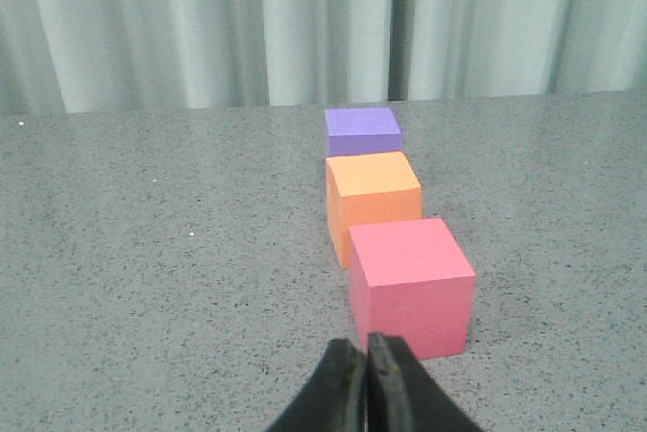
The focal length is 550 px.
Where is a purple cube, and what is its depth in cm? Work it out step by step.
Position in the image: (358, 130)
Edge pixels: (327, 132), (399, 129)
Size in pixels = √((399 − 327)² + (132 − 129)²) = 72 px
Actual size ≈ 6.1 cm
Distance = focal length × actual size / size in pixels = 550 × 6.1 / 72 = 46.6 cm
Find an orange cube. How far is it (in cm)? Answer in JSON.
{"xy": [374, 187], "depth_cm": 38.0}
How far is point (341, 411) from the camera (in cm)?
8.7
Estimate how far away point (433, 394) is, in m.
0.092
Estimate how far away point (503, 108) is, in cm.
67.9
